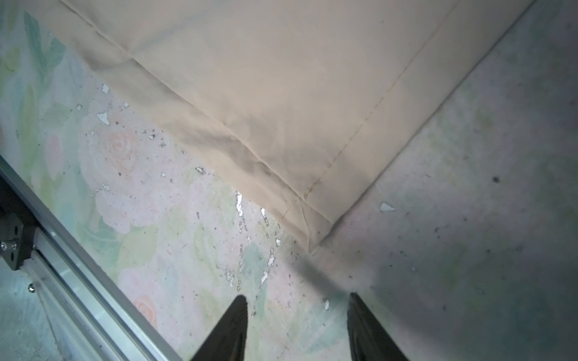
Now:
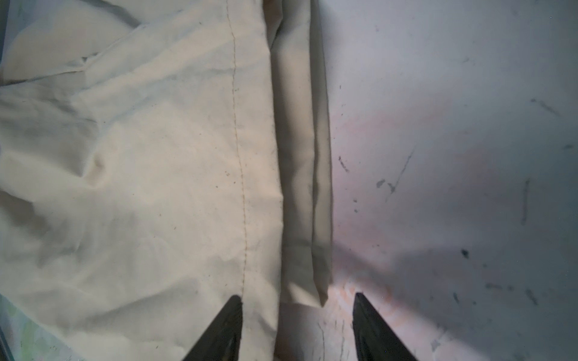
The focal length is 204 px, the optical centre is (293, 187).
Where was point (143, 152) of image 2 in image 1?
out of view
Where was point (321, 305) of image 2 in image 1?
moved
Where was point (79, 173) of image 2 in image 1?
out of view
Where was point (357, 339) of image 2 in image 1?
on the gripper
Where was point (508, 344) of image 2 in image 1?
out of view
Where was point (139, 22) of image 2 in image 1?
out of view
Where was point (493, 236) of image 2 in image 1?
out of view
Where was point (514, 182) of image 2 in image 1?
out of view
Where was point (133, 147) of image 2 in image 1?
out of view
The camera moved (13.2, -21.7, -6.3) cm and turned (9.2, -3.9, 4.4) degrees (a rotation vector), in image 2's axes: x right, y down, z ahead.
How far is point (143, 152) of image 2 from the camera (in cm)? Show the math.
In image 1: out of view, so can't triangulate
Depth ≈ 15.4 cm
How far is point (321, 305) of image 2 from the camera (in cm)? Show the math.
In image 1: it moved, so can't triangulate
Depth ≈ 11.8 cm
